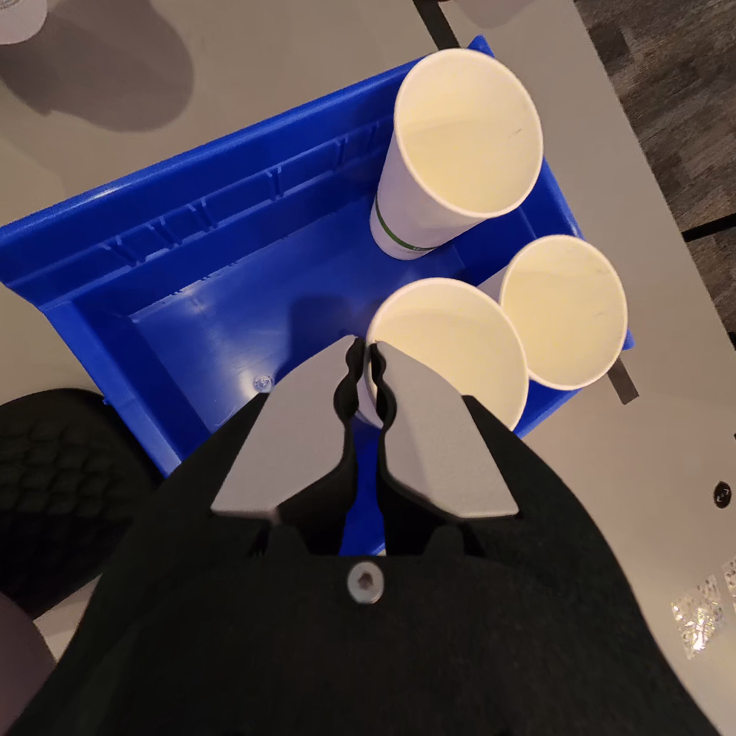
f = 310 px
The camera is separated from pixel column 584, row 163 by 32.4 centimeters.
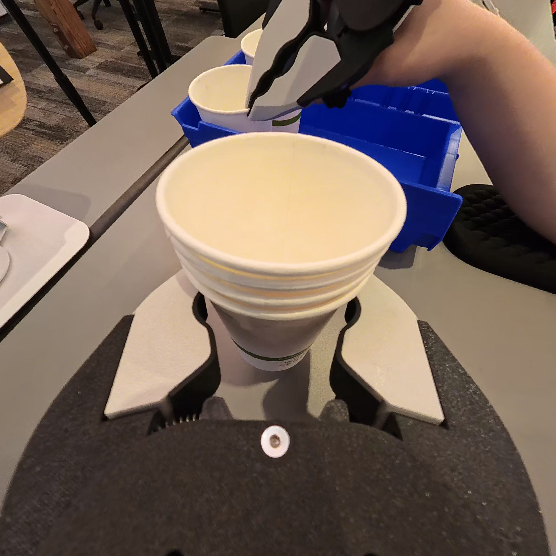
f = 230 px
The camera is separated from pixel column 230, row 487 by 4.3 centimeters.
